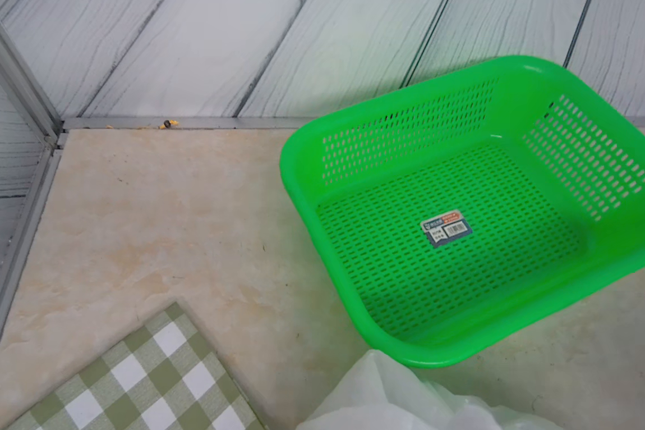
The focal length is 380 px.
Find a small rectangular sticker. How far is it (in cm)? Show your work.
Position in the image: (446, 227)
Edge pixels: (426, 235), (465, 220)
Apparent size = √((465 - 426)² + (235 - 220)²) = 42 px
Real size ≈ 5.2 cm
Depth = focal length × real size / apparent size = 380 × 5.2 / 42 = 47.0 cm
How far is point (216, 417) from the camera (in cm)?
34.6
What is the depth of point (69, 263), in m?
0.427
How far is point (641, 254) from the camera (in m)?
0.329
